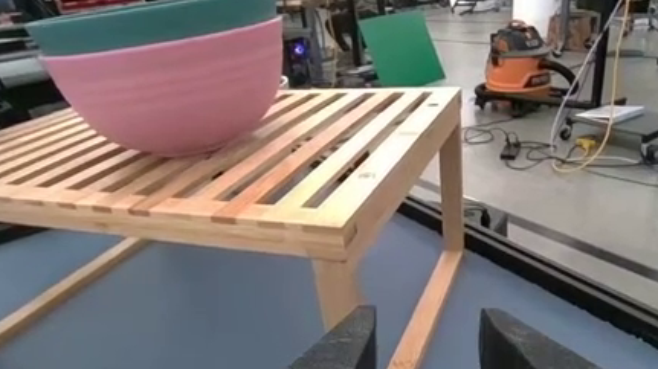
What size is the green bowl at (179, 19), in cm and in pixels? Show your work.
Actual size ≈ 13.8 cm
Edges: (34, 40), (276, 4)
Apparent size = sqrt((276 - 34)^2 + (40 - 4)^2) = 245 px
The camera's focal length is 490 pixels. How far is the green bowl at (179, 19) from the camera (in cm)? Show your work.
Depth = focal length * actual size / apparent size = 490 * 13.8 / 245 = 27.6 cm
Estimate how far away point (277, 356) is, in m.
0.403
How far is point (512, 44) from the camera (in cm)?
294.5
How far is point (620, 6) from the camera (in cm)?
263.4
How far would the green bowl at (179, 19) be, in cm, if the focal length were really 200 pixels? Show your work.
Depth = focal length * actual size / apparent size = 200 * 13.8 / 245 = 11.3 cm
